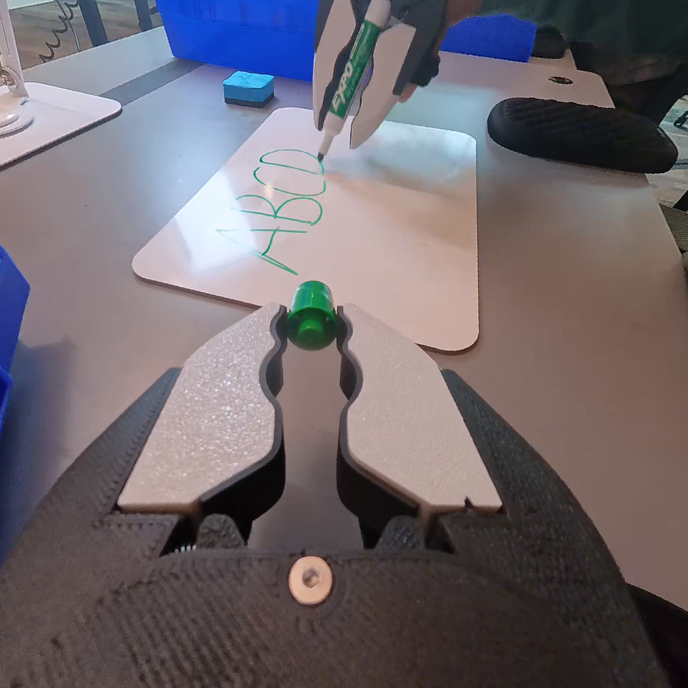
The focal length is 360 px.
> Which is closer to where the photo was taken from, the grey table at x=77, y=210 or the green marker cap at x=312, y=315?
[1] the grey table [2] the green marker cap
2
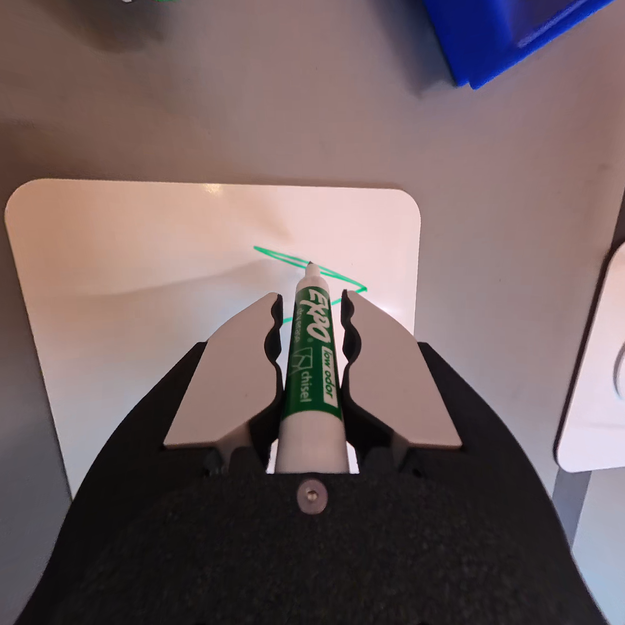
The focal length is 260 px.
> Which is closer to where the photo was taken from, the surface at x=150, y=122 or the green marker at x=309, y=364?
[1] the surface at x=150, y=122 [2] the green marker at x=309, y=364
2
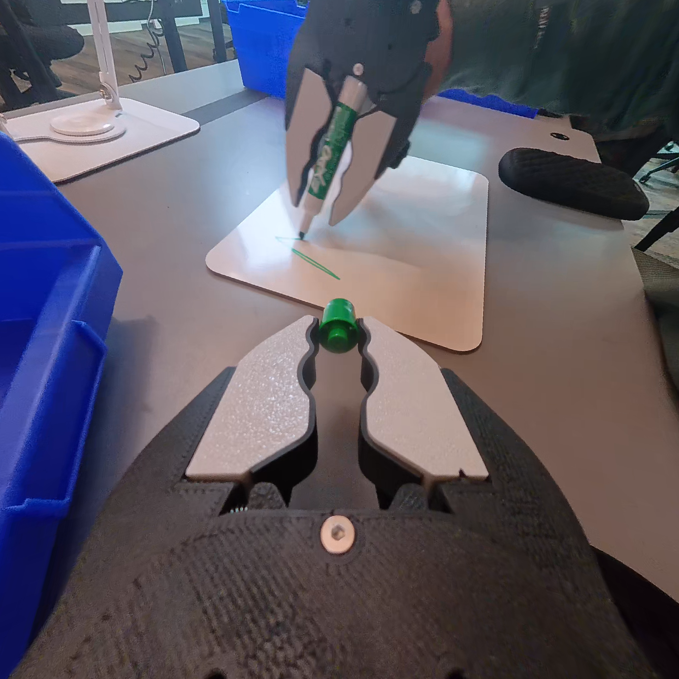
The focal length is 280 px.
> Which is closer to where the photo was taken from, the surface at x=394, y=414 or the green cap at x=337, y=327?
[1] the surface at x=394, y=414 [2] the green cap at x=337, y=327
1
